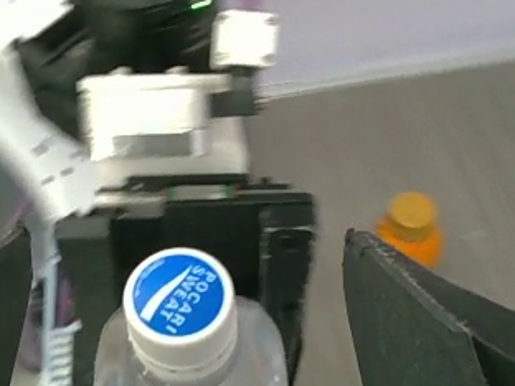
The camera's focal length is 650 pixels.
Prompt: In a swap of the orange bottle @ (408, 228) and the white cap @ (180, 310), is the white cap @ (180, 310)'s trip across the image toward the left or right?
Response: right

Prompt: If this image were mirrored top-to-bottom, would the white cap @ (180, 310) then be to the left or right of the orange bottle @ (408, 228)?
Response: left

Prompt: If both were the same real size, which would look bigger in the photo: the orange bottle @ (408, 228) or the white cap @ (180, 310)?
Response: the white cap

